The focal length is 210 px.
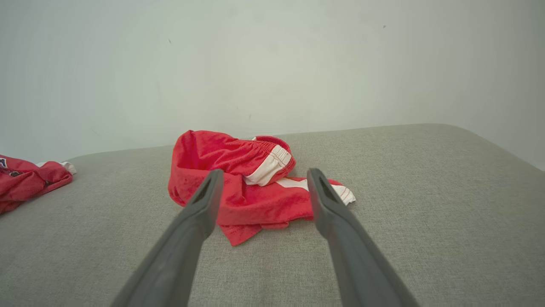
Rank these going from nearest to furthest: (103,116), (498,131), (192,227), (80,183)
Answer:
(192,227)
(80,183)
(498,131)
(103,116)

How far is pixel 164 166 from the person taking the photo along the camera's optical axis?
0.400 meters

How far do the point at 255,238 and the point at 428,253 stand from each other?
0.558 feet

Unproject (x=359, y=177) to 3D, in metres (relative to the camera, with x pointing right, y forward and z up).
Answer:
(0.124, 0.297, -0.010)

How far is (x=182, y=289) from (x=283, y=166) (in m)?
0.184

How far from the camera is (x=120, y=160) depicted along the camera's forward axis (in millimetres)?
467

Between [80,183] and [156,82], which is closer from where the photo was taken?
[80,183]

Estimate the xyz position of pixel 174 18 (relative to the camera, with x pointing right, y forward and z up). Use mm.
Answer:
(-265, 550, 408)

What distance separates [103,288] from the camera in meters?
0.209

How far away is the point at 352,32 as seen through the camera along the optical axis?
1.725 feet

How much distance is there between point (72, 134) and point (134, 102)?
12.97 inches

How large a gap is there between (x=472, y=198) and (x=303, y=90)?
0.478 meters

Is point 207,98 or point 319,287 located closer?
point 319,287

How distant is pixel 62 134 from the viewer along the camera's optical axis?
771mm

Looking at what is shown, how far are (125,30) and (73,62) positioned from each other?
0.228 meters

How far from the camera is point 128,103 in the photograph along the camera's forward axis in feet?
2.233

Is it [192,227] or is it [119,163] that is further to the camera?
[119,163]

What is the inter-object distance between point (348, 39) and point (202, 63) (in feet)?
1.325

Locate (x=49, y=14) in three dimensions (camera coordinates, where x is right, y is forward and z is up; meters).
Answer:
(-0.664, 0.569, 0.462)

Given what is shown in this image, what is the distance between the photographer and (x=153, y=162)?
1.401 ft

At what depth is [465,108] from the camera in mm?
577

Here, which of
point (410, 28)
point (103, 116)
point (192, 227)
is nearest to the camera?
point (192, 227)

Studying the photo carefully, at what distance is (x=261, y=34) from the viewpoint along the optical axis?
0.550m
